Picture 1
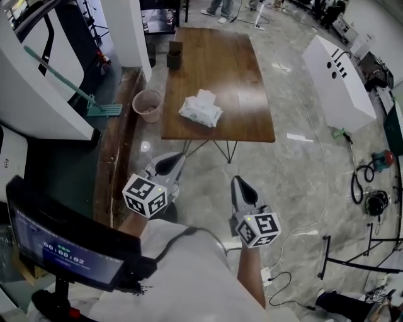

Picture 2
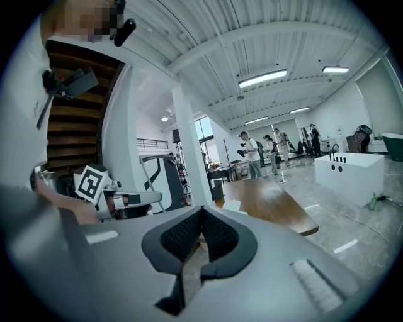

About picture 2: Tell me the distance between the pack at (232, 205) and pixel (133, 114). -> around 125 centimeters
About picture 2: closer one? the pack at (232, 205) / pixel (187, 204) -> the pack at (232, 205)
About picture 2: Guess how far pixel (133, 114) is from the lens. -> around 86 centimeters
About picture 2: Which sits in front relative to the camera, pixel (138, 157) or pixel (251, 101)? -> pixel (138, 157)
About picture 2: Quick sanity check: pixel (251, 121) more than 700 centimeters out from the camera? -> no
